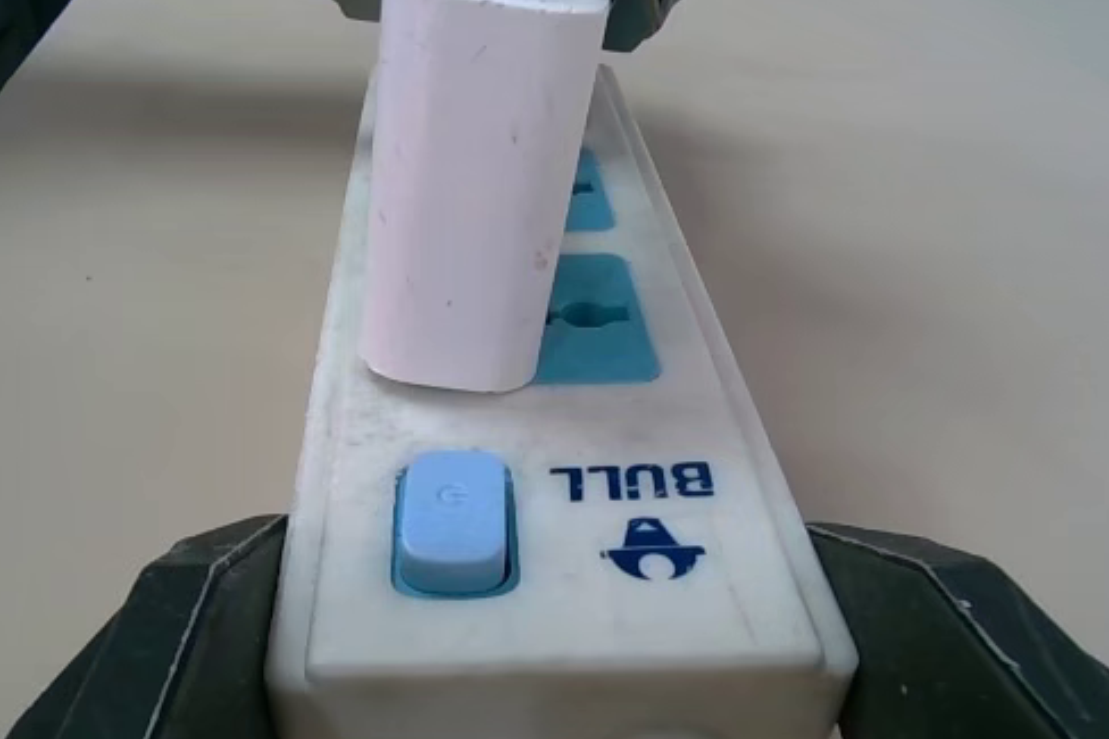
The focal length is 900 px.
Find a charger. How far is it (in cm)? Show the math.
Location: (476, 171)
Opposite edges: (372, 142), (578, 163)
Size in the image = sqrt((578 - 372)^2 + (163 - 142)^2) = 207 px
Real size ≈ 2.1 cm
Depth = focal length * real size / size in the image = 900 * 2.1 / 207 = 9.1 cm
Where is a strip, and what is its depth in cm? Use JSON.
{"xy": [542, 580], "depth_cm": 8.8}
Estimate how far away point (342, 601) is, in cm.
8.5
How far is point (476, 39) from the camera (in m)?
0.085
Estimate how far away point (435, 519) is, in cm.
8.8
